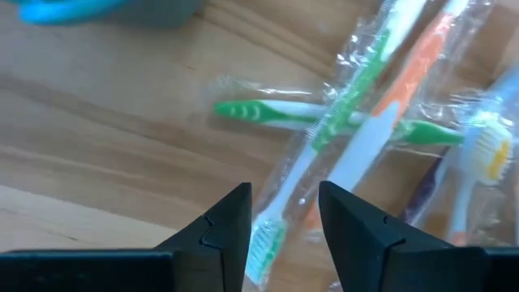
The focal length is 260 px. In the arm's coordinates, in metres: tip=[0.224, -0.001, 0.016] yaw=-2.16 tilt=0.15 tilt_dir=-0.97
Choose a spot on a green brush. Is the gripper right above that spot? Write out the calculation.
Green brush: at (324, 122)
Where the gripper would land: (281, 165)
Offset right in the image ≈ 0.021 m
Offset up in the image ≈ 0.024 m
Image right, in the arm's axes = (cos(yaw), sin(yaw)) = (cos(-2.16), sin(-2.16)) = (-0.556, -0.831)
Image up, in the arm's axes = (-sin(yaw), cos(yaw)) = (0.831, -0.556)
Move = offset right × image right + offset up × image up = 0.021 × (-0.556, -0.831) + 0.024 × (0.831, -0.556) = (0.008, -0.031) m
New position = tip + move = (0.224, -0.001) + (0.008, -0.031) = (0.232, -0.032) m
Distance to move = √(0.008² + (-0.031)²) = 0.032 m
Lined up (within 0.02 m)? 0.032 ≥ 0.02, so no
